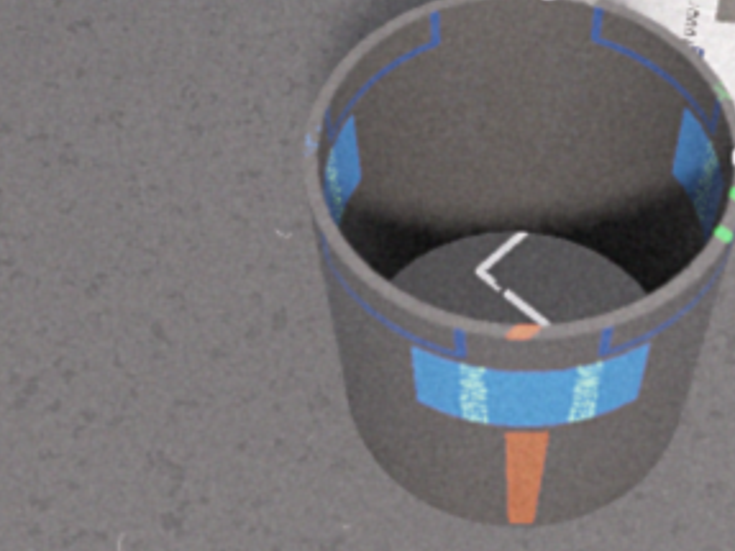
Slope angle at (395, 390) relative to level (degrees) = 88
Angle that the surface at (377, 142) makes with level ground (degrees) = 88
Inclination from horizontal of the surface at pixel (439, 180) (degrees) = 88
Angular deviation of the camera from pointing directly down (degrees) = 34
